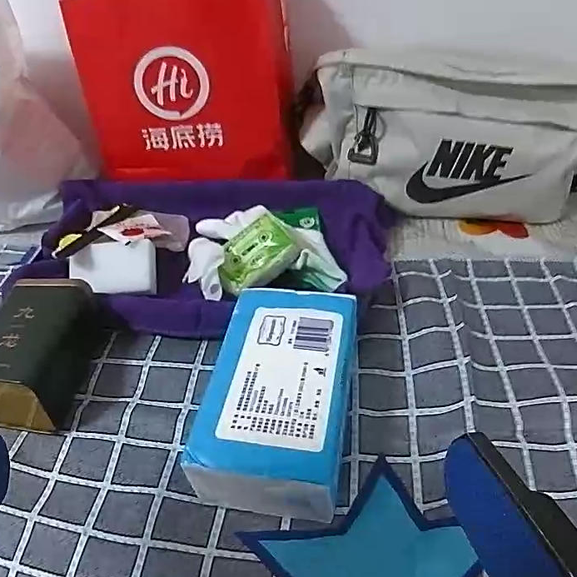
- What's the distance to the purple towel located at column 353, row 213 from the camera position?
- 498 millimeters
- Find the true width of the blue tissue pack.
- 91 millimeters
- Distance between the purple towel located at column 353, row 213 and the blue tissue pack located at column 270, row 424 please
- 273 millimeters
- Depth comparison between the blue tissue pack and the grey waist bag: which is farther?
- The grey waist bag
